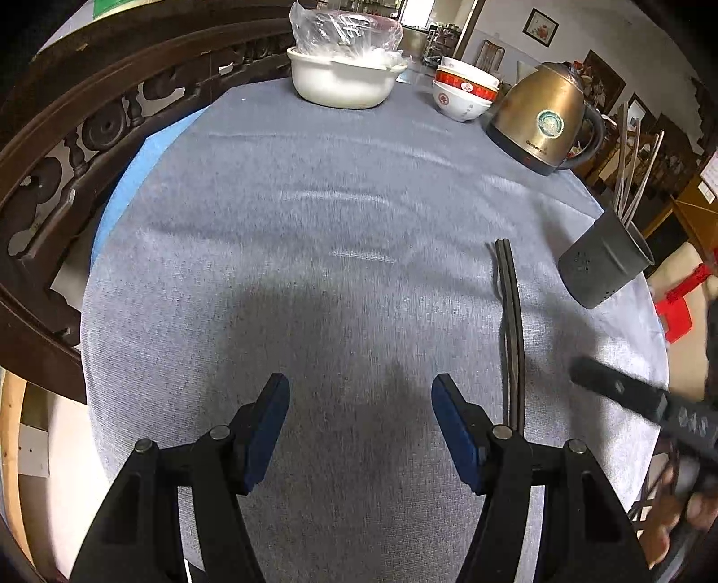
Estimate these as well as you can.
Q1. What depth does the camera see the spot at (226,396) at?
Options: 13.4 cm | 28.5 cm | 60.9 cm
A1. 13.4 cm

Q2. What's the camera depth reading for the spot at (534,179)?
Options: 35.3 cm | 64.5 cm
A2. 35.3 cm

Q3. Camera-to-spot at (243,466) range?
Options: 3.0 cm | 27.3 cm | 6.3 cm | 13.1 cm
A3. 6.3 cm

Q4. What's the as-the-crow-flies distance from the spot at (226,396) to the spot at (534,179)?
Options: 91.5 cm | 50.1 cm
A4. 50.1 cm

Q5. The spot at (399,413) is how far from the camera?
Options: 10.1 cm | 14.9 cm | 6.8 cm | 4.6 cm
A5. 14.9 cm

Q6. How far off is the spot at (185,202) from whoever took this picture?
Options: 35.7 cm | 10.0 cm | 18.9 cm
A6. 18.9 cm

